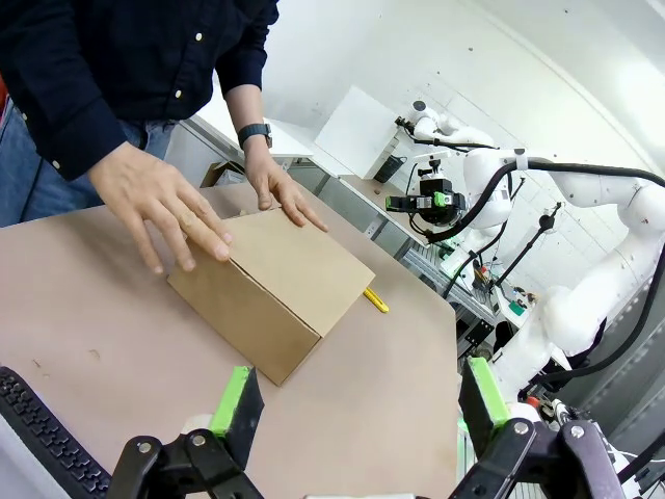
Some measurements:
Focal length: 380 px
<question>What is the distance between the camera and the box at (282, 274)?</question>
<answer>The box at (282, 274) has a depth from the camera of 0.41m.</answer>
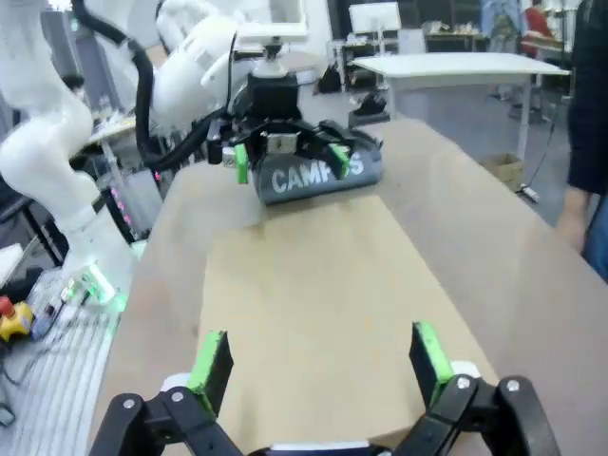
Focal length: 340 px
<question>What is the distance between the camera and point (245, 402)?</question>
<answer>Point (245, 402) has a depth from the camera of 0.19m.</answer>
